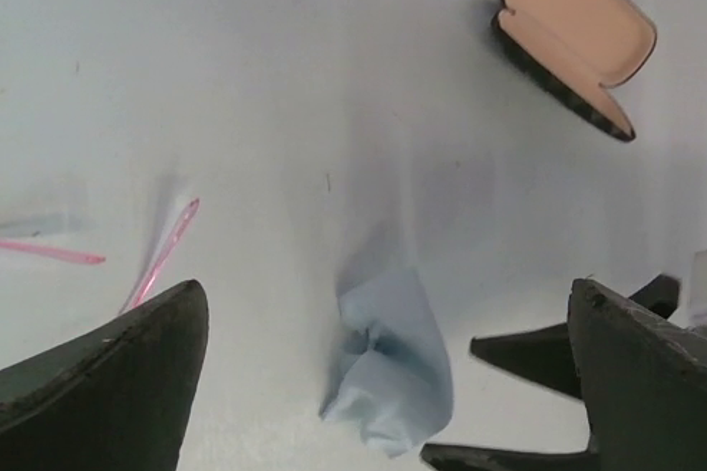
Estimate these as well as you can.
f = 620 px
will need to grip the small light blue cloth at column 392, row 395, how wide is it My estimate is 0.068 meters.
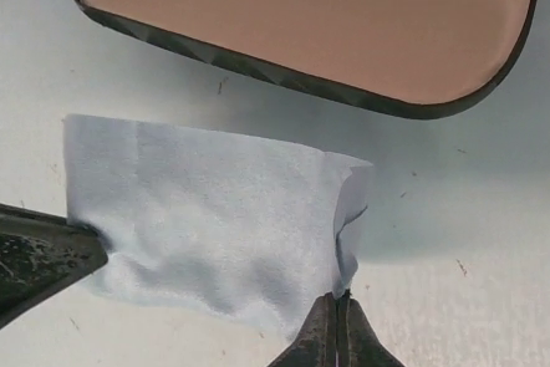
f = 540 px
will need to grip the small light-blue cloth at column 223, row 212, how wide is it My estimate is 0.060 meters.
